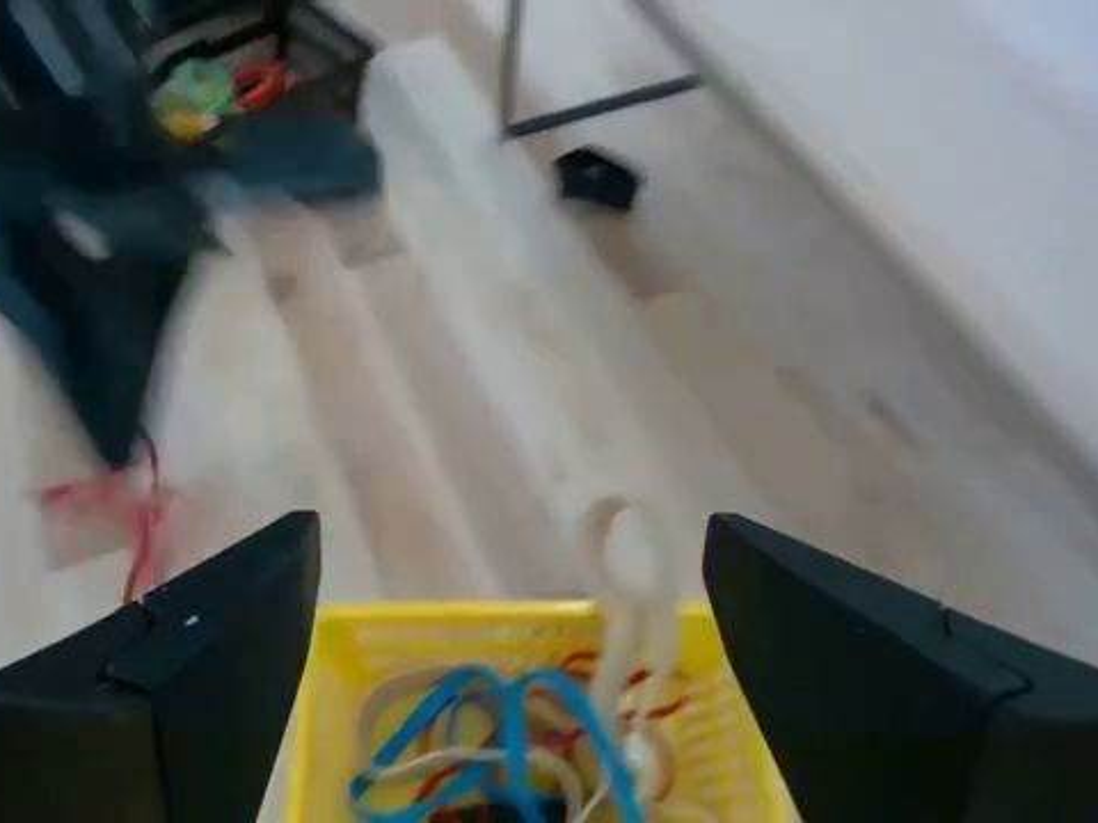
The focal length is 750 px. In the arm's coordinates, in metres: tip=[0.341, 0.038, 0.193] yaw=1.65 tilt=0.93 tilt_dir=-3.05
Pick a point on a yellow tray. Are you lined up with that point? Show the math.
Yellow tray: at (518, 622)
Spot straight below the gripper: (487, 745)
Gap right in the picture ≈ 0.011 m
Gap up in the picture ≈ 0.035 m
Picture right, in the arm's axes = (cos(yaw), sin(yaw)) = (cos(1.65), sin(1.65)) = (-0.079, 0.997)
Picture up, in the arm's axes = (-sin(yaw), cos(yaw)) = (-0.997, -0.079)
Move = gap right × picture right + gap up × picture up = 0.011 × (-0.079, 0.997) + 0.035 × (-0.997, -0.079) = (-0.036, 0.008) m
New position = tip + move = (0.341, 0.038) + (-0.036, 0.008) = (0.305, 0.046) m
Length of the move = √((-0.036)² + 0.008²) = 0.037 m
Lined up (within 0.02 m)? 0.037 ≥ 0.02, so no
